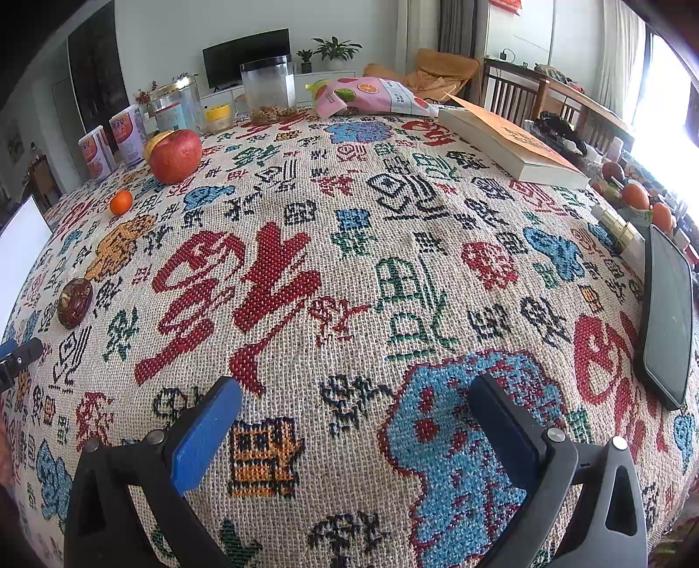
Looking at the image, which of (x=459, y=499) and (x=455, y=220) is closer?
(x=459, y=499)

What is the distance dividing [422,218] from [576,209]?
200 mm

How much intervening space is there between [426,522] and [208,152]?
1.437ft

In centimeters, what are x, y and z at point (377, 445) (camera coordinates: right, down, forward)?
(1.0, 5.8, 9.6)

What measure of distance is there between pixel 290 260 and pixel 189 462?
12.4cm

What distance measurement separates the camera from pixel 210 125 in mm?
342

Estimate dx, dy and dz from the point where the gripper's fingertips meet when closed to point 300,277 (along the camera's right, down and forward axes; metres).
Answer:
(-0.031, -0.049, 0.020)

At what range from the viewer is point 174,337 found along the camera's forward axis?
4.97 inches

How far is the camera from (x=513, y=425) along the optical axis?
0.070 meters

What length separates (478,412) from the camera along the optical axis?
0.311ft

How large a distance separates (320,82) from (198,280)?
0.405 m

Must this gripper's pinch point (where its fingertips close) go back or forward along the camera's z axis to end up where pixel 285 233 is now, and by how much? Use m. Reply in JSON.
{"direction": "forward", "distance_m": 0.045}

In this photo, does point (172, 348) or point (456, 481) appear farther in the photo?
point (172, 348)

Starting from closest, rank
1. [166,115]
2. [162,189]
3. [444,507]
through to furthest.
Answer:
[444,507]
[162,189]
[166,115]

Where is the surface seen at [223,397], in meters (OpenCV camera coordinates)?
(-0.050, 0.038, 0.091)

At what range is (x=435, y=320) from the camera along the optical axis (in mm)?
131

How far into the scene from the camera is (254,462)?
9.1 centimetres

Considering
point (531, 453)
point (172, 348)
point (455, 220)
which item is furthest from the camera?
point (455, 220)

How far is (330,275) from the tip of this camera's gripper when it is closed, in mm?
56

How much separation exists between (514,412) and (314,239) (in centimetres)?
14.6

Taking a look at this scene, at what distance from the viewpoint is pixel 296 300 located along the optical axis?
0.459ft

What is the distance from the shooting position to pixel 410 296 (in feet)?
0.457

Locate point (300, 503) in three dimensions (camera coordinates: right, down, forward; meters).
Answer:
(-0.020, 0.079, 0.081)

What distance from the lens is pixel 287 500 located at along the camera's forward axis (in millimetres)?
82

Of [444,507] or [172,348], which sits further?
[172,348]

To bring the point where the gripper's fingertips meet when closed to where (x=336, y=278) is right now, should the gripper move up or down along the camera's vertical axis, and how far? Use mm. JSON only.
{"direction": "up", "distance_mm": 49}

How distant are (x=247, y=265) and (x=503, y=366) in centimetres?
15.4
